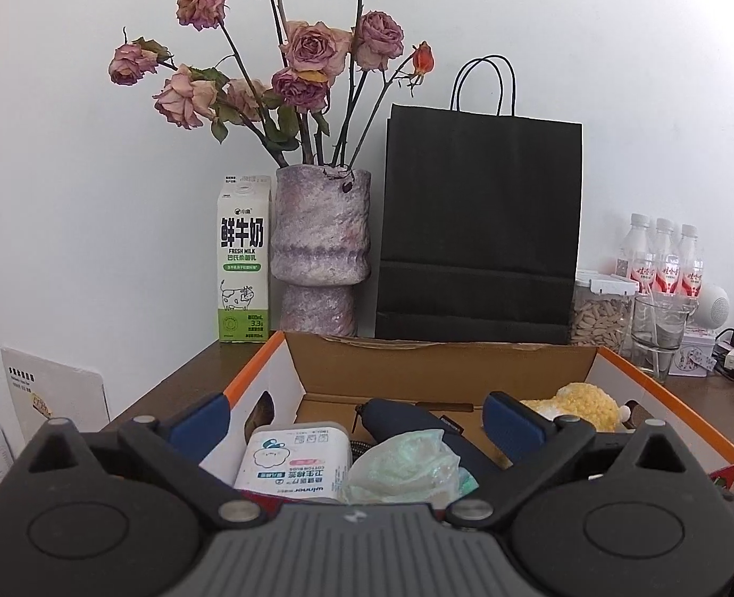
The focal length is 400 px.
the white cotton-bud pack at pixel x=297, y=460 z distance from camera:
20 cm
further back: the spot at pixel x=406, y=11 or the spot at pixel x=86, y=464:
the spot at pixel x=406, y=11
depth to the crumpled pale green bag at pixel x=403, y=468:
16 cm
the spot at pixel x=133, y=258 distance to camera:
63 cm
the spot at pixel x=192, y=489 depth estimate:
6 cm
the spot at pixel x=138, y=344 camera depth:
67 cm
